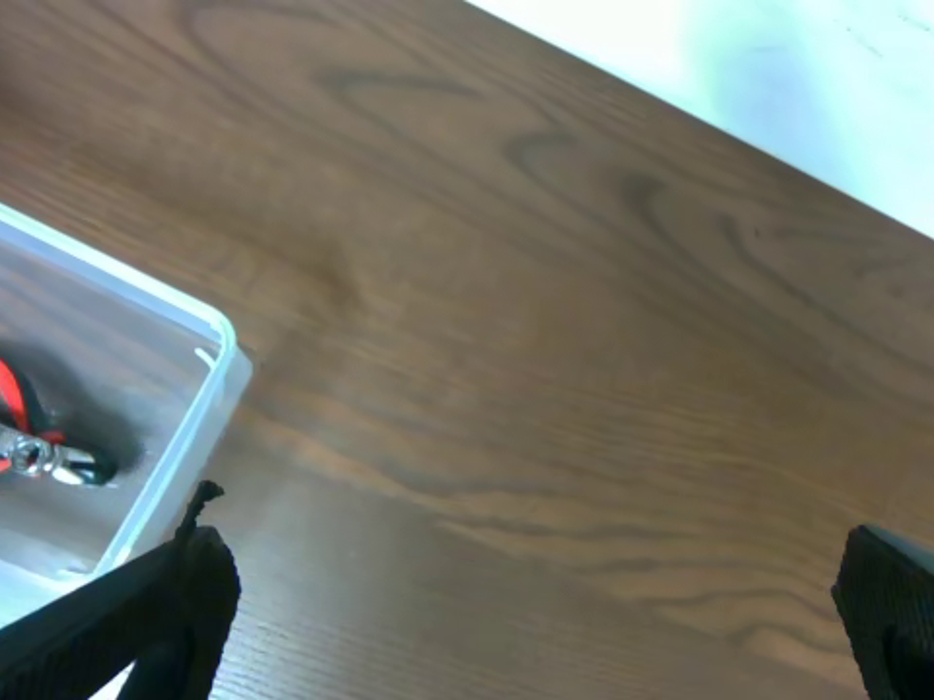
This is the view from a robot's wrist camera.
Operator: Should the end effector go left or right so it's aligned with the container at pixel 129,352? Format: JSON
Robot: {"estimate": "left"}
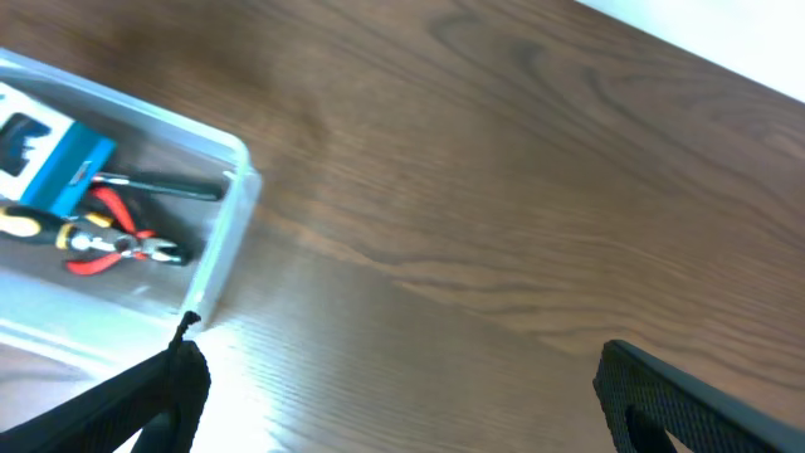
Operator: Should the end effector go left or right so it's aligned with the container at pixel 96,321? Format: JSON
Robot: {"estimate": "left"}
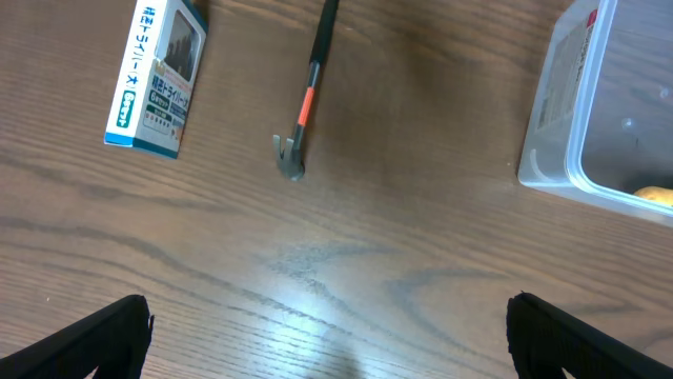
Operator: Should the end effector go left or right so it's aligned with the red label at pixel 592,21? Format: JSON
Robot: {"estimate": "right"}
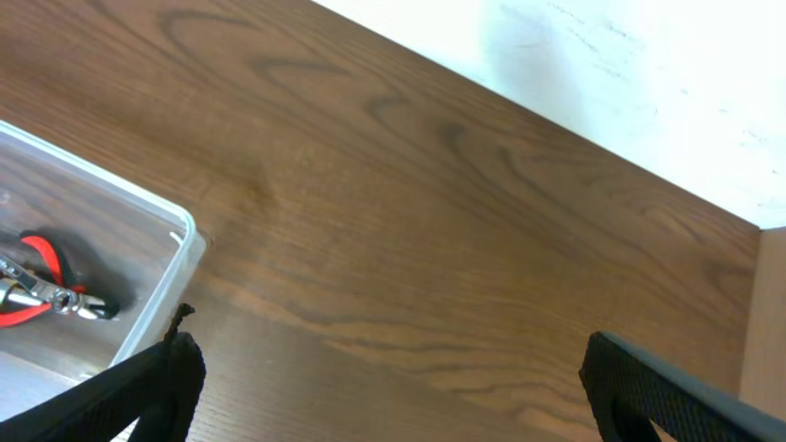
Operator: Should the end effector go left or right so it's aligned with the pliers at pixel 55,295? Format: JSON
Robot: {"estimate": "left"}
